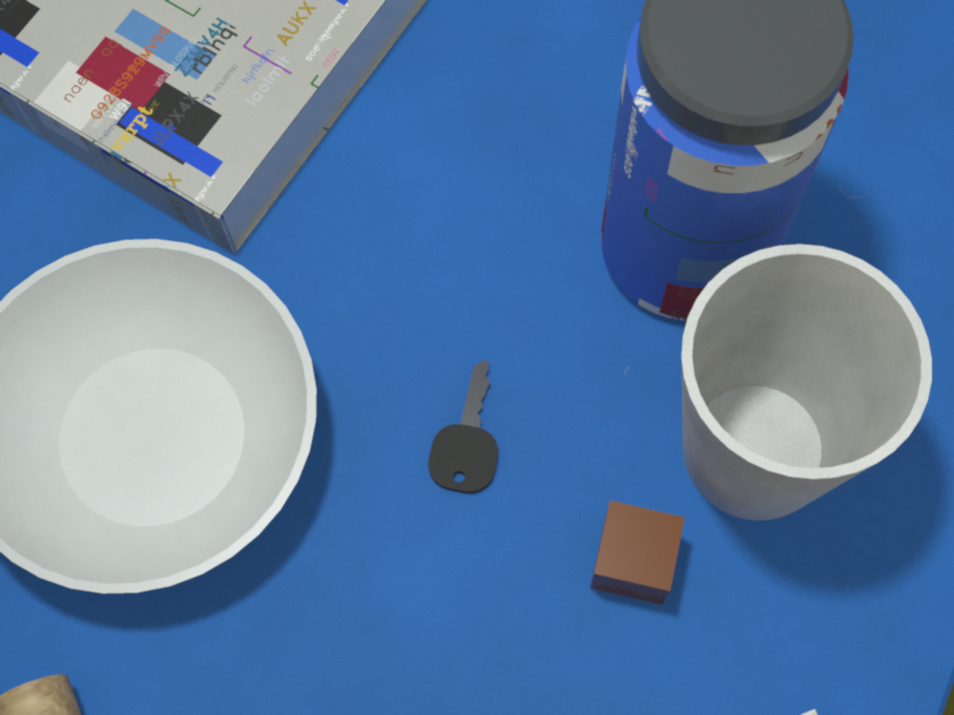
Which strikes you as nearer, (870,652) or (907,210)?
(870,652)

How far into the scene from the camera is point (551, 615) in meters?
0.499

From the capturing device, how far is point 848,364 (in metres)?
0.476

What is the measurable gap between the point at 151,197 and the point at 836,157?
25.0 cm

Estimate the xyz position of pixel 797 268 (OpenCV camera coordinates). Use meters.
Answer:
(0.095, -0.026, 0.447)

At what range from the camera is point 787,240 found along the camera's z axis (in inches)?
21.36

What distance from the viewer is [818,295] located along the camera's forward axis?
458 millimetres

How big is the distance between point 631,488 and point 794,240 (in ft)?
0.362

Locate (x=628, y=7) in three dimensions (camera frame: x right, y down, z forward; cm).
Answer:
(5.8, -13.4, 57.6)

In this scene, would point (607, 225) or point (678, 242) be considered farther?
point (607, 225)

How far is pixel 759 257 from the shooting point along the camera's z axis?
1.440 ft

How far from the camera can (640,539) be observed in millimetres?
482

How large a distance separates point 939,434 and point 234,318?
0.803 feet

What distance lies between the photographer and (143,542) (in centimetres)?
50.1

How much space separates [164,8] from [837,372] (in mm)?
269

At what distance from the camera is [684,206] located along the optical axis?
17.52 inches

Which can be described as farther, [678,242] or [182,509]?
[182,509]

